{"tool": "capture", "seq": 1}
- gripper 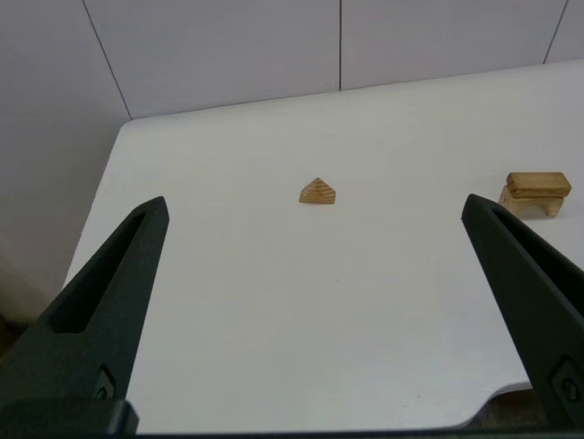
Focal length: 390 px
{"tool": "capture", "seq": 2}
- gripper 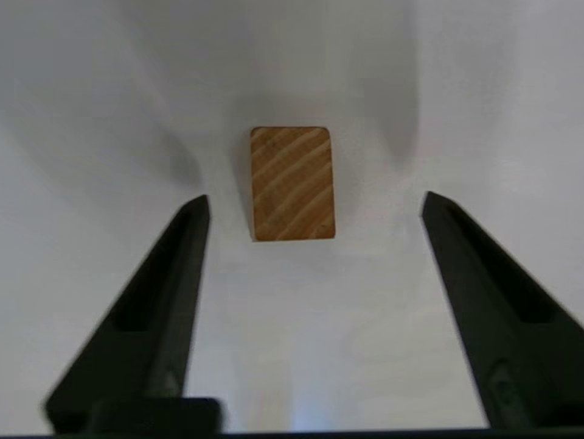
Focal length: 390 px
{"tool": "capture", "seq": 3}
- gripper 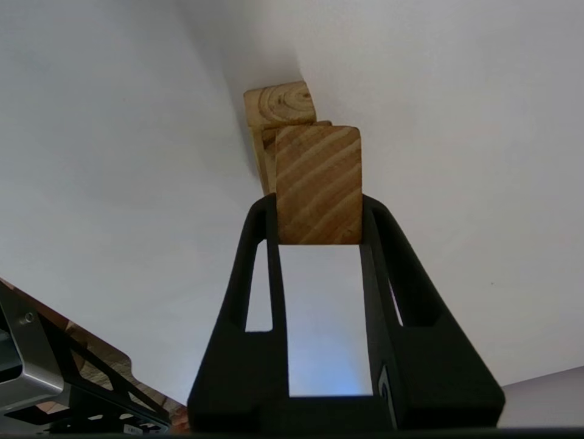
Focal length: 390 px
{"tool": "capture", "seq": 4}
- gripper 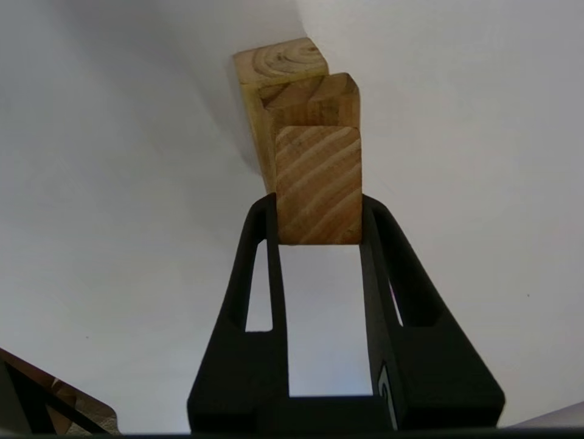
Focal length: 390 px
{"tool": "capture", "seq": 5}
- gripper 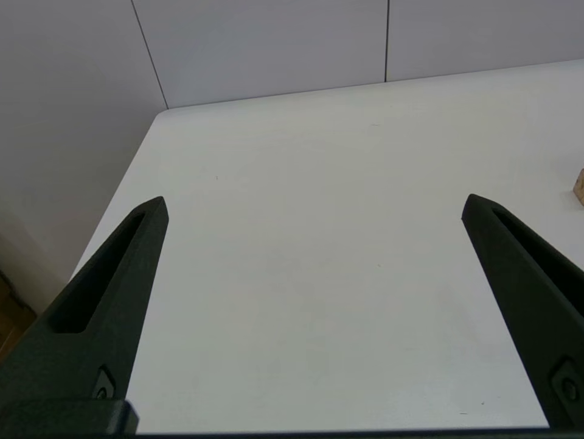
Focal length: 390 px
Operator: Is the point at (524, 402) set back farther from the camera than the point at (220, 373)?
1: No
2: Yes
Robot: 1
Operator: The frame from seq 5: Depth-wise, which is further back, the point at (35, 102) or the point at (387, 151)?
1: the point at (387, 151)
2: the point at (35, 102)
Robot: 2
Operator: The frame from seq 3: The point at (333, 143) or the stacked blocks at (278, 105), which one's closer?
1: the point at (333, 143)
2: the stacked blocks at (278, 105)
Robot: 1
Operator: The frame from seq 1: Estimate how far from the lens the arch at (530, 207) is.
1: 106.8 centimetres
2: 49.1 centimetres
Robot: 2
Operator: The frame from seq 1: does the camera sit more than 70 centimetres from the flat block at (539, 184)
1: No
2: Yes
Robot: 1
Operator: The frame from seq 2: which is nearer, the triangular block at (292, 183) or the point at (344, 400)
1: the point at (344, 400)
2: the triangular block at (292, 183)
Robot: 2
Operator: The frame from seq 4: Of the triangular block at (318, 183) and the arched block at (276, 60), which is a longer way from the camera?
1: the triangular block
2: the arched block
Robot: 2
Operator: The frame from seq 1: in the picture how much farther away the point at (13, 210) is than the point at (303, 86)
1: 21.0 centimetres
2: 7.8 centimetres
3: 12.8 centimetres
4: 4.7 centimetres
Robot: 3
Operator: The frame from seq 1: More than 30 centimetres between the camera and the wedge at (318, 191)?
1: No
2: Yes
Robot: 2
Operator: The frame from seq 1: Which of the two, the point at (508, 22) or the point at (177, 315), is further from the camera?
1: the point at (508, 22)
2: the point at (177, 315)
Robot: 1
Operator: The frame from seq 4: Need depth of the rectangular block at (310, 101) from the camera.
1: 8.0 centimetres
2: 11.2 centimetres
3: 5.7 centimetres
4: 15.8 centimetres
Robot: 2
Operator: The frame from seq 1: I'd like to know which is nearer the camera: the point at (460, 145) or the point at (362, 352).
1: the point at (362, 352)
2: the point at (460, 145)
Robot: 1
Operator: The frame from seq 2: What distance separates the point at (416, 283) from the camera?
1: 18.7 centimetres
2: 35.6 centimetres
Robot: 1
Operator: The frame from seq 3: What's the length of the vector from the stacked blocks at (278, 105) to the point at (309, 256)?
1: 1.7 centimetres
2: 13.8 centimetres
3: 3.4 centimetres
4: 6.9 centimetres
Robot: 2
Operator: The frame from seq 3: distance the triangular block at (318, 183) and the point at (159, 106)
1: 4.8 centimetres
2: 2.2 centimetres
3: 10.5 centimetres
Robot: 3
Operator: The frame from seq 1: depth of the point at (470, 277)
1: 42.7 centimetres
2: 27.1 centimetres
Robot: 1
